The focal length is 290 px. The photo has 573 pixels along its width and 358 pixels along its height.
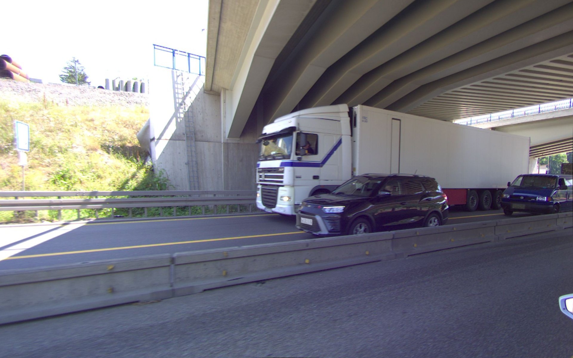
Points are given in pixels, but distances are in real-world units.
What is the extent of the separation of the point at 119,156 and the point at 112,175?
1.52 m

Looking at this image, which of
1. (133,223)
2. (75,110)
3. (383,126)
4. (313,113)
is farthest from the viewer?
(75,110)

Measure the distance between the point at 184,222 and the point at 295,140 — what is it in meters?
5.26

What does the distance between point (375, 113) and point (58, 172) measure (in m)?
13.3

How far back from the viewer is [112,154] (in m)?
15.2

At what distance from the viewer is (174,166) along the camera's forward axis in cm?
1604

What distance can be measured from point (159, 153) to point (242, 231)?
9.99m

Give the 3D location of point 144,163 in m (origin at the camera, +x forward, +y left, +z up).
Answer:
(14.56, 7.14, 0.86)

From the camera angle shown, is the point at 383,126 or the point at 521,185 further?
the point at 521,185

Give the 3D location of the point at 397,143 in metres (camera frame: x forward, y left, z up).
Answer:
(11.57, -4.30, 1.43)

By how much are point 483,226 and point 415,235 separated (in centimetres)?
280

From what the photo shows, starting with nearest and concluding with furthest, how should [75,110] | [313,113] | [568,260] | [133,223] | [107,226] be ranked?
[568,260], [107,226], [133,223], [313,113], [75,110]

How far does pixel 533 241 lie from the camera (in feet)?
24.4

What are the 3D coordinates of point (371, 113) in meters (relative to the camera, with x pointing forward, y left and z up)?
(10.78, -3.03, 2.38)

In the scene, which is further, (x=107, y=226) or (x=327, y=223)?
(x=107, y=226)

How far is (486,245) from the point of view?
6.85m

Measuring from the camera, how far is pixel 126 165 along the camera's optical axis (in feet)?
48.2

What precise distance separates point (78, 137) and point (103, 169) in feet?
9.00

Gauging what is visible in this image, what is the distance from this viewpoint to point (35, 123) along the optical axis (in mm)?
14455

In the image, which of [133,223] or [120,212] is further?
[120,212]

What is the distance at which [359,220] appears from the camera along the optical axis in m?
6.47

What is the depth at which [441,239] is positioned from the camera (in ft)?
21.9

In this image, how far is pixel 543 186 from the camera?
1258 cm
